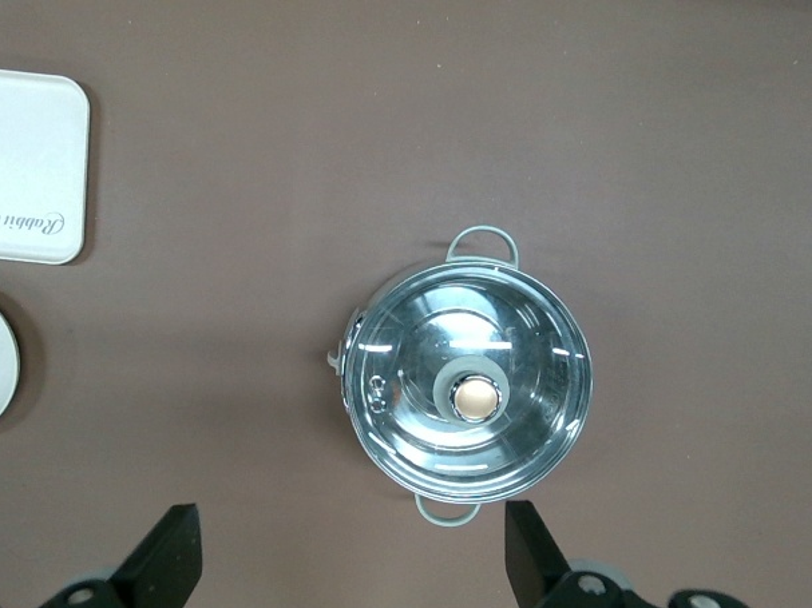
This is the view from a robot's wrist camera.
Prompt: How far from the tips of my gripper is the pot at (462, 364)?
Response: Roughly 318 millimetres

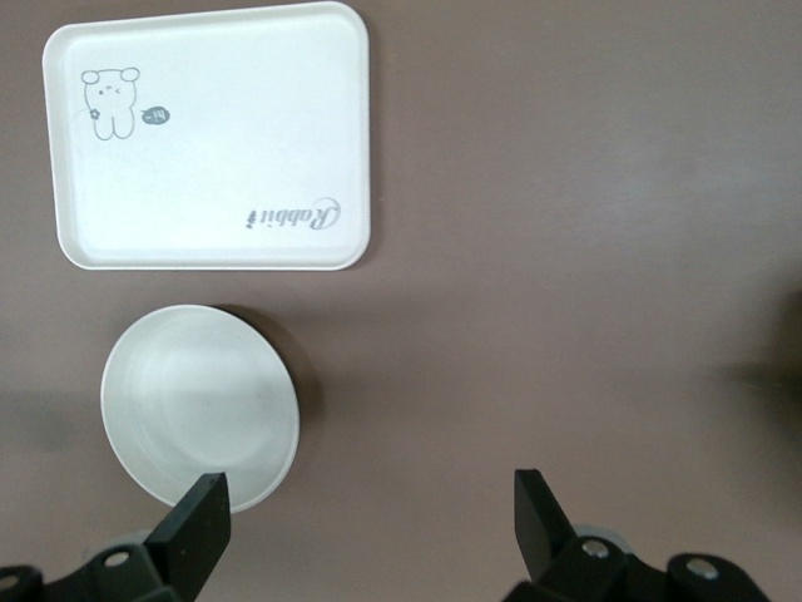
Prompt: How far from the tips of my gripper is the plate at (198, 400)?
Response: Roughly 354 millimetres

